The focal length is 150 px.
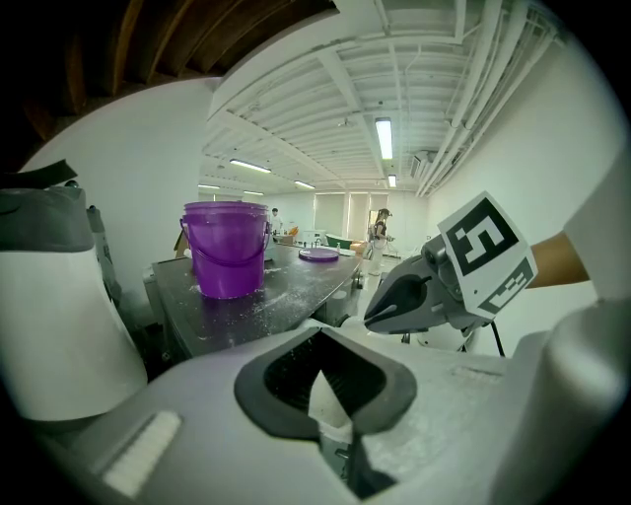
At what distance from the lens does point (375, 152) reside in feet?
7.688

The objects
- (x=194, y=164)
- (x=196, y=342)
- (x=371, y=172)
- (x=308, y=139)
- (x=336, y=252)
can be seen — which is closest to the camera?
(x=196, y=342)

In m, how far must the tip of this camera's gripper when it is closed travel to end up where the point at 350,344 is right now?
0.034

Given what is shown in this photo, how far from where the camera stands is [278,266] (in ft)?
1.399

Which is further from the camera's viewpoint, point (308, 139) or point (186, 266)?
point (308, 139)

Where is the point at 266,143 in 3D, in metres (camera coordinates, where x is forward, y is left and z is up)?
(2.360, 0.941, 2.095)

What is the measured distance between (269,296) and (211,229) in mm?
150

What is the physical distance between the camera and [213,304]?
0.211 metres

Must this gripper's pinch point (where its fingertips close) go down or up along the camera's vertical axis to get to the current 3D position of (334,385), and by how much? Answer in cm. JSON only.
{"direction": "down", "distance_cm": 3.5}

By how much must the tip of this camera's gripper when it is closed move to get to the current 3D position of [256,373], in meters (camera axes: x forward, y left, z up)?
(-0.058, 0.034, 0.002)

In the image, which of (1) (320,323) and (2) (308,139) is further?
(2) (308,139)

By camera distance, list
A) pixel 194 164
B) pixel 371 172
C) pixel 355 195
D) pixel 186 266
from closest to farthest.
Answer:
pixel 186 266 → pixel 194 164 → pixel 371 172 → pixel 355 195

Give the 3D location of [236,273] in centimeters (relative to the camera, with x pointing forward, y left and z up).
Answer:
(23.5, 13.7, -3.3)

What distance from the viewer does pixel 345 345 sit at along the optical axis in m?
0.077

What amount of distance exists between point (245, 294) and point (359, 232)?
4343mm

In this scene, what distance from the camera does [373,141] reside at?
2.017 metres

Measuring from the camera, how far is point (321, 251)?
0.647m

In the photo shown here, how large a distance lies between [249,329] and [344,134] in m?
2.970

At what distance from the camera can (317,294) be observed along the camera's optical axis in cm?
28.0

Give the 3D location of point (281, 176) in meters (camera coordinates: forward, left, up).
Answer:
(3.995, 1.022, 2.284)

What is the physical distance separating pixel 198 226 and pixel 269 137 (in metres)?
3.000

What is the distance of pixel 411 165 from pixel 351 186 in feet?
5.800

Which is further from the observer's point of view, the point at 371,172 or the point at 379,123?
the point at 371,172

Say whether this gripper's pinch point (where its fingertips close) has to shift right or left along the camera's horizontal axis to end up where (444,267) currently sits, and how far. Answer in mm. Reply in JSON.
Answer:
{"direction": "right", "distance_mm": 116}

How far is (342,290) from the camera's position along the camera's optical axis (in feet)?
1.104

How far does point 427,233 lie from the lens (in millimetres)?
3810

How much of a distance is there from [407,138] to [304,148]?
201.7cm
